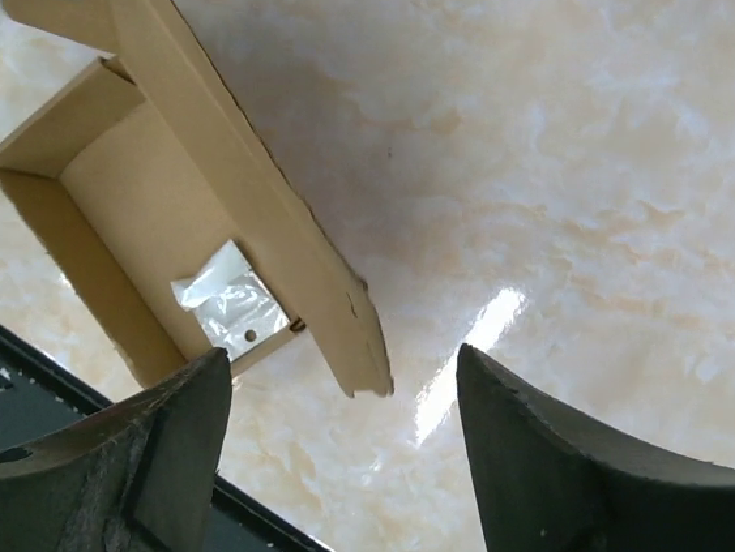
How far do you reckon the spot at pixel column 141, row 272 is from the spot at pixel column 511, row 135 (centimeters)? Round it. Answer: I get 25 cm.
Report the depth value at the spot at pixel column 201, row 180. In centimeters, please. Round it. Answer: Maybe 32 cm.
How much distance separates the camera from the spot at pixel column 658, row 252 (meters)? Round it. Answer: The depth is 0.31 m.
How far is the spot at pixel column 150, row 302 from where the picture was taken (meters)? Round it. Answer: 0.34 m, roughly.
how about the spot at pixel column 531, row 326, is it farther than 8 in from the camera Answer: Yes
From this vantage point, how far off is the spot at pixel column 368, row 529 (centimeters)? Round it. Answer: I'd estimate 34 cm.
